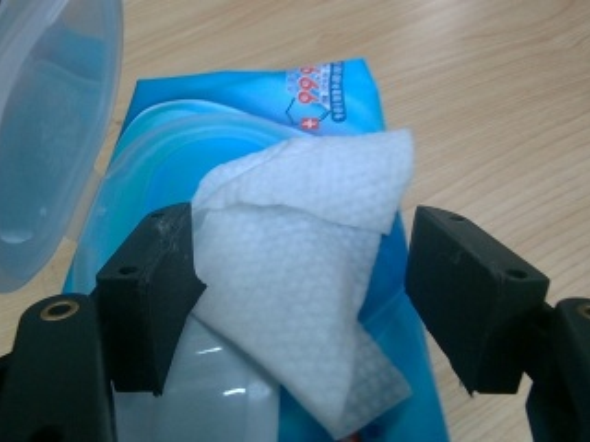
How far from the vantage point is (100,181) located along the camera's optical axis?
0.438 ft

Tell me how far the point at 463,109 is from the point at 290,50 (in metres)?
0.133

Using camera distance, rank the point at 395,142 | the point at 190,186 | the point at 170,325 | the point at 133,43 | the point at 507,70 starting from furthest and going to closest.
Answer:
the point at 133,43 → the point at 507,70 → the point at 190,186 → the point at 395,142 → the point at 170,325

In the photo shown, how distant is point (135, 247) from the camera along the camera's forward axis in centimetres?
7.5

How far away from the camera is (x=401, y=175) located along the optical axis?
0.357 ft

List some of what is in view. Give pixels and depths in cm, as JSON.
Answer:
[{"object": "blue plastic wipe pack", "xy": [336, 91], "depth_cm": 17.1}]

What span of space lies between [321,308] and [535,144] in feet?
0.671

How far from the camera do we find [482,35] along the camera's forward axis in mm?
296

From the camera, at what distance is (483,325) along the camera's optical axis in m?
0.074

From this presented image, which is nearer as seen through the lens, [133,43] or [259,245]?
[259,245]

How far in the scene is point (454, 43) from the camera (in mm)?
294

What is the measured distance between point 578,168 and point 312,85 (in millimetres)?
155

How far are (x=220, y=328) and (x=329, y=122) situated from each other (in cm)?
10.1

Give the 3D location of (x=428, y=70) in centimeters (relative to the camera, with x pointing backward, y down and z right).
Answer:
(-27.9, -10.2, 9.0)

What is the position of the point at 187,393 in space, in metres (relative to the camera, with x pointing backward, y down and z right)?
(-0.080, 0.035, -0.022)

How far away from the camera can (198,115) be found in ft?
0.508

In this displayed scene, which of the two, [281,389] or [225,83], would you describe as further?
[225,83]

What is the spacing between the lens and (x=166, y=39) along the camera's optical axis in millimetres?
326
